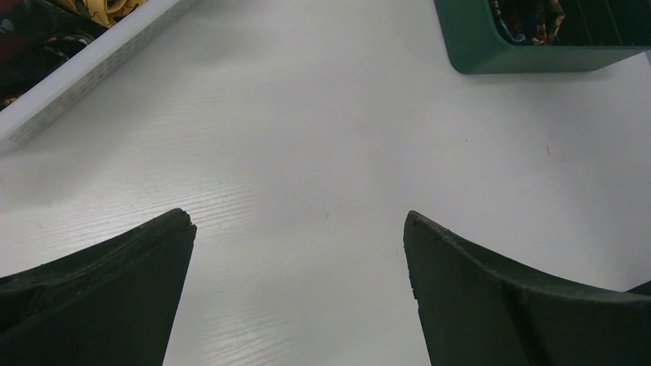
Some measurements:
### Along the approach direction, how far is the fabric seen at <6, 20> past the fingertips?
13.0 centimeters

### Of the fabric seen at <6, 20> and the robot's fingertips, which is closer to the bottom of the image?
The robot's fingertips

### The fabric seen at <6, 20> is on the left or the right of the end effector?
Left

